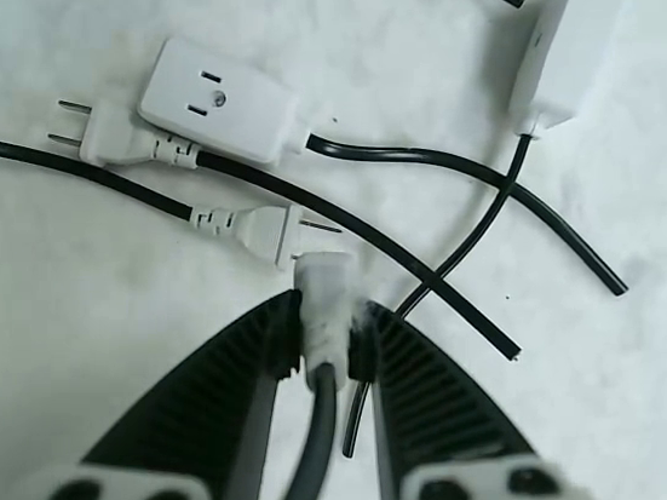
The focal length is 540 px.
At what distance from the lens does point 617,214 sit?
197mm

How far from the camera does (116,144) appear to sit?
18.9 cm

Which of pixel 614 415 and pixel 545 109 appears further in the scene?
pixel 614 415

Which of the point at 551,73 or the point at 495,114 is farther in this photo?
the point at 495,114

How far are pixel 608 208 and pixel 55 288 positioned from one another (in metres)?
0.203

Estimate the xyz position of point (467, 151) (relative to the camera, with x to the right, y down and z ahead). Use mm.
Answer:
(49, -36, 199)

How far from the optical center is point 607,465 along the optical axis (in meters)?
0.196

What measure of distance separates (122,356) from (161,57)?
0.105 meters

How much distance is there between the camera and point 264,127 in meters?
0.181

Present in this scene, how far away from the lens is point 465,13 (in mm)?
199

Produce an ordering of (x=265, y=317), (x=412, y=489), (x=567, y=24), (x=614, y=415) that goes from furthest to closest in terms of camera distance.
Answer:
(x=614, y=415) > (x=567, y=24) > (x=265, y=317) > (x=412, y=489)

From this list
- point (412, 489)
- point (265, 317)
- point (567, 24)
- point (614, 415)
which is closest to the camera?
point (412, 489)

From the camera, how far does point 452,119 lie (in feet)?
0.653

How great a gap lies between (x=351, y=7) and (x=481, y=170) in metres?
0.076

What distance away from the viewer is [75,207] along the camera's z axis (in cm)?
20.2

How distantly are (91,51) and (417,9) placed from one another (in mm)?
120

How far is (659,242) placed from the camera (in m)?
0.196

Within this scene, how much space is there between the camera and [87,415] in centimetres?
20.1

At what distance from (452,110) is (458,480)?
15.1 cm

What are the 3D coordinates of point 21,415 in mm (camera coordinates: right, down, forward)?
(-112, 60, 201)

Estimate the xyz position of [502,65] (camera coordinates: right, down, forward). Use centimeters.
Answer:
(6.2, -6.8, 19.9)

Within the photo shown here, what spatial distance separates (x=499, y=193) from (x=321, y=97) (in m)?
0.073
